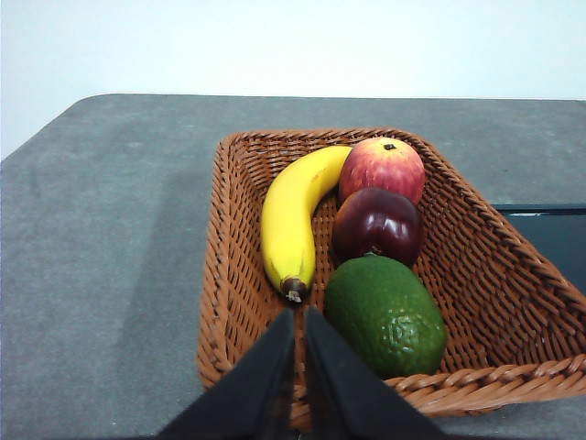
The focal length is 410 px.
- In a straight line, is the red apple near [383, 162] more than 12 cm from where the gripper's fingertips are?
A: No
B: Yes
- B
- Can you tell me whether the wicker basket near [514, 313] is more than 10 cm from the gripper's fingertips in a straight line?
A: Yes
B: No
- A
